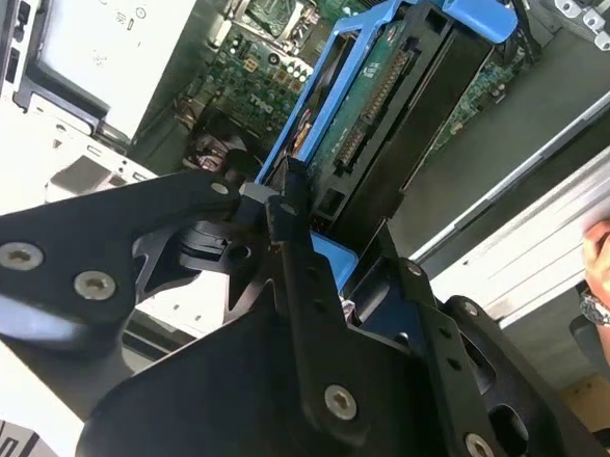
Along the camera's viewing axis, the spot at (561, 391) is 210.7 centimeters out.
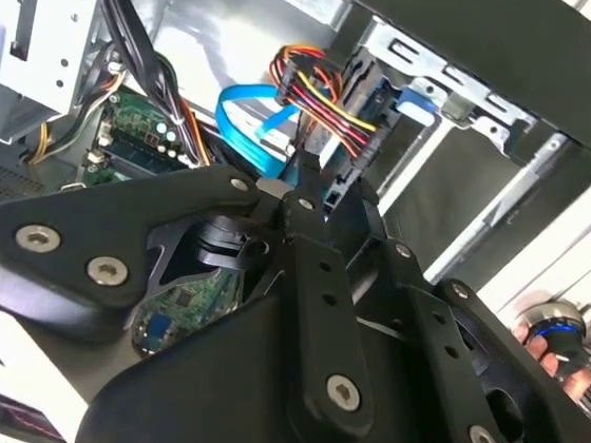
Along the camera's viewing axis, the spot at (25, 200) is 7.6 centimeters out.
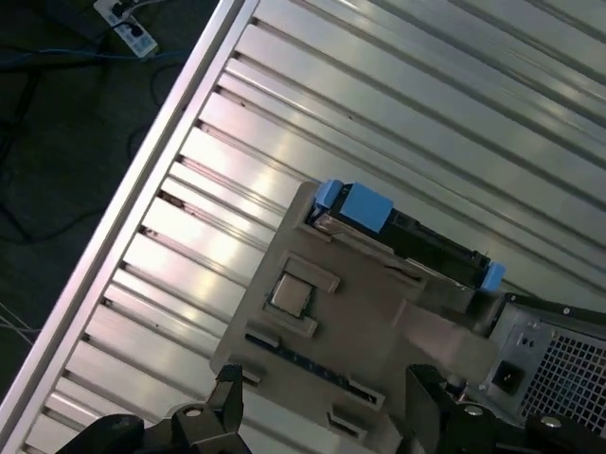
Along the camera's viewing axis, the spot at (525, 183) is 38.3 centimeters out.
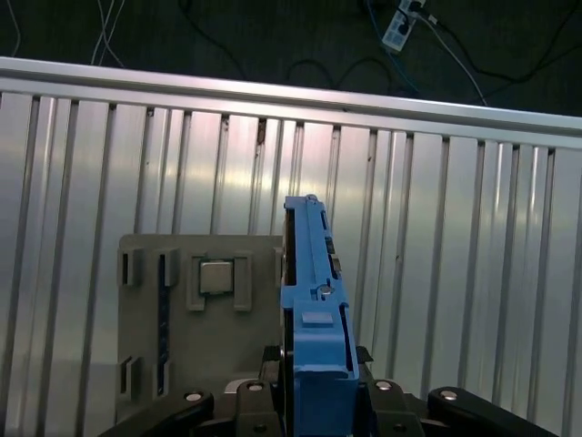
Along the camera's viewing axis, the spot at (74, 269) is 37.4 centimeters out.
